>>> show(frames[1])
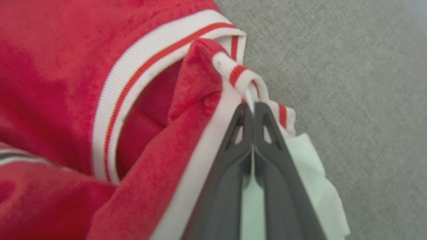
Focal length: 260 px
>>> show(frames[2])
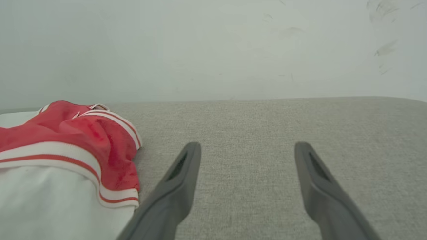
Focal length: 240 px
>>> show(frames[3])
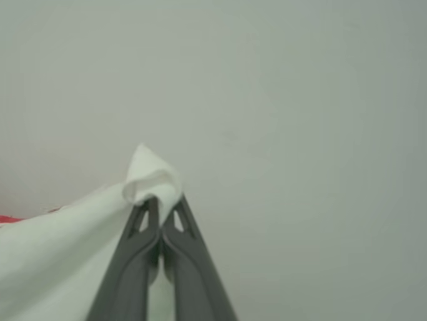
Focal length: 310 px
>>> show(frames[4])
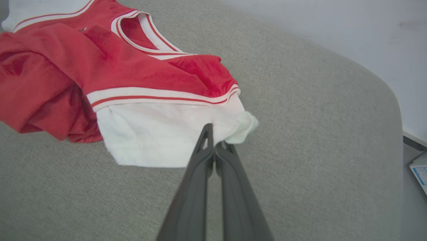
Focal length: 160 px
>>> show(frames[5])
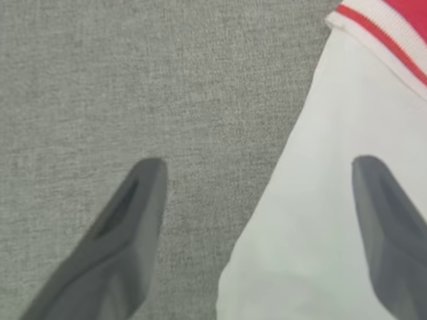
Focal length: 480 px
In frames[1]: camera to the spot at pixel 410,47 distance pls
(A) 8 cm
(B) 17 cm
B
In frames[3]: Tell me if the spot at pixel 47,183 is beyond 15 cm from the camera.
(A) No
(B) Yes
B
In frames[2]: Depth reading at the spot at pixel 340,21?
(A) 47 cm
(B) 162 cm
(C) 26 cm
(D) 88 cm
A
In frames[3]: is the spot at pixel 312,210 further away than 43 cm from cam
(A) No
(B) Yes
A
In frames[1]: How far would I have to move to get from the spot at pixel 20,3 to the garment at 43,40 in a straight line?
2 cm
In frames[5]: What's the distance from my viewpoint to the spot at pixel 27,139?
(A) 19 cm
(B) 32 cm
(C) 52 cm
A
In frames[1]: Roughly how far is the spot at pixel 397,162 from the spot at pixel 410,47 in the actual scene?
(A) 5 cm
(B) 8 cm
B
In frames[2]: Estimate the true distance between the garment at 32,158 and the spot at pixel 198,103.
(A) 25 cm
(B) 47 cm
A
